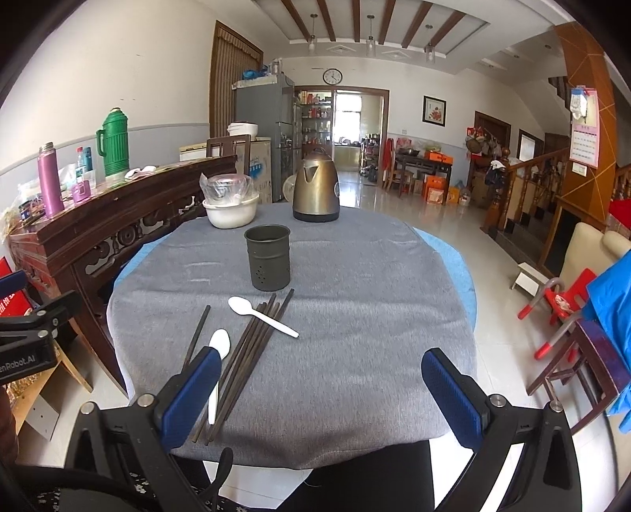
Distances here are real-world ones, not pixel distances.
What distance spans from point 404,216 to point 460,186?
2.361 metres

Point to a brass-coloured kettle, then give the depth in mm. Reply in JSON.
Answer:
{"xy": [315, 189], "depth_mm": 697}

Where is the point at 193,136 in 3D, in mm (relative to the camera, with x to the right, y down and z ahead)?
(-1269, -1425, 1895)

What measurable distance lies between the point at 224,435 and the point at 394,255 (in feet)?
1.680

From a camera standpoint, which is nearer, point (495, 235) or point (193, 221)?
point (193, 221)

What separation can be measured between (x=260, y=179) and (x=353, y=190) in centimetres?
199.9

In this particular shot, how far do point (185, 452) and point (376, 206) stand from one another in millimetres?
3315

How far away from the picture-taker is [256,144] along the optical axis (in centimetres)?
212.2

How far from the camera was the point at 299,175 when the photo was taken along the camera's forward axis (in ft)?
2.303

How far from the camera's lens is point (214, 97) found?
78.72 inches

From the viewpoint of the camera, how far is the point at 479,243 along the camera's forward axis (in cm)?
230.1

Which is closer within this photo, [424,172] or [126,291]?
[126,291]

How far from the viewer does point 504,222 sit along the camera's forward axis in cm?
237.2

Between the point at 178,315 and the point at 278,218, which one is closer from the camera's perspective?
the point at 178,315

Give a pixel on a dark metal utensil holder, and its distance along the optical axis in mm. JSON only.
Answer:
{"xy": [267, 256], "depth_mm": 395}

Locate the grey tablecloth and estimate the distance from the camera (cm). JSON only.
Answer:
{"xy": [355, 314], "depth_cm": 38.6}

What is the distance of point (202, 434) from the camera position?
0.208 meters

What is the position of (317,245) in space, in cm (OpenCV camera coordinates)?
(-0.5, -8.1, 60.5)

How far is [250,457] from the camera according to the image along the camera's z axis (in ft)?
0.708

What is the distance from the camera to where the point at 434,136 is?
12.129ft
